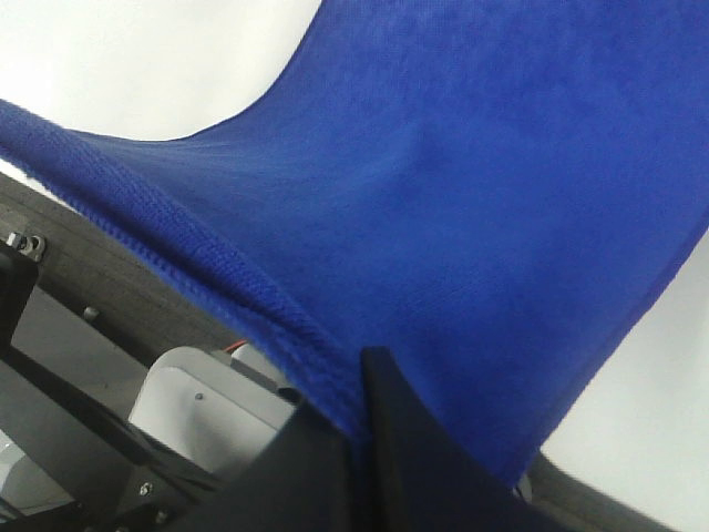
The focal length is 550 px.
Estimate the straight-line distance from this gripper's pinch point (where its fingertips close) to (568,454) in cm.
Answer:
29.3

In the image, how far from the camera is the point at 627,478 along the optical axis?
344mm

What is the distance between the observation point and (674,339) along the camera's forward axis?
13.51 inches

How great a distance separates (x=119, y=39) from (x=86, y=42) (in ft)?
0.14

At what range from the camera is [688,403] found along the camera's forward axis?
336 mm

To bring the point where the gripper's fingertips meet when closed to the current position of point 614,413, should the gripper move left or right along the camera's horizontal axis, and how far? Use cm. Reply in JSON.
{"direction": "right", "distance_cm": 16.2}

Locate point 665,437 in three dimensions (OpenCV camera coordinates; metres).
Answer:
(0.188, 0.115, 0.339)

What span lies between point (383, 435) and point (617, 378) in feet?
1.04

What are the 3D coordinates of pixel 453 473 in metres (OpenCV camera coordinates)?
(0.013, 0.030, 0.073)

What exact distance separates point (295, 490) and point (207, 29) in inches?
20.74

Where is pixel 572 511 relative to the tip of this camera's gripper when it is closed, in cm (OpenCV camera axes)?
(13.7, 13.6, 23.4)

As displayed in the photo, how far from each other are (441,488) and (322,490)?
1.5 centimetres

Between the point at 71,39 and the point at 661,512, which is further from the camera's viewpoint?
the point at 71,39

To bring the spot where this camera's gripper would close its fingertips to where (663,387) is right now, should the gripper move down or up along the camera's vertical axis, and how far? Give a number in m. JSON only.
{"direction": "down", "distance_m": 0.055}

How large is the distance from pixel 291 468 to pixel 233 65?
1.583 ft

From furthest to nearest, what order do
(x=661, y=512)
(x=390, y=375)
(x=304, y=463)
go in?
(x=661, y=512)
(x=390, y=375)
(x=304, y=463)

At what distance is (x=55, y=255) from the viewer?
1489 millimetres

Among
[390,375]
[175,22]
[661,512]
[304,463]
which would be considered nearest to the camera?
[304,463]

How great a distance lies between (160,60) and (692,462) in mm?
539

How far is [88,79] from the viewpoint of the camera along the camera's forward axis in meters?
0.57

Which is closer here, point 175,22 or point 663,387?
point 663,387

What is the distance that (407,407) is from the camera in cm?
9.2

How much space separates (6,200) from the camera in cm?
157.9

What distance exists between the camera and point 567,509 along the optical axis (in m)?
0.35

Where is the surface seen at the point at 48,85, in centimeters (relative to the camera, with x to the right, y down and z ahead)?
(-32.7, -17.2, 59.7)

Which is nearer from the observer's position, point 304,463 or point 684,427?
point 304,463

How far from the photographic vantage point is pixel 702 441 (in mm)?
331
